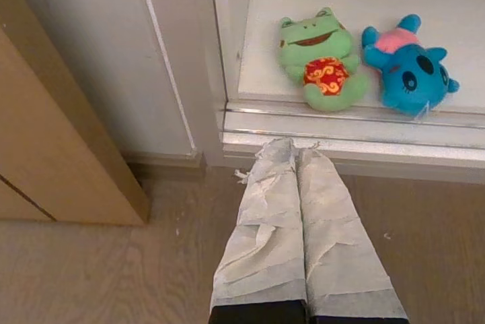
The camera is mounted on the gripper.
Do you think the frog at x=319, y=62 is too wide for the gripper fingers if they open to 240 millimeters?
No
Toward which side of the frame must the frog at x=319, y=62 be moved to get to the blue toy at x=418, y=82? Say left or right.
right
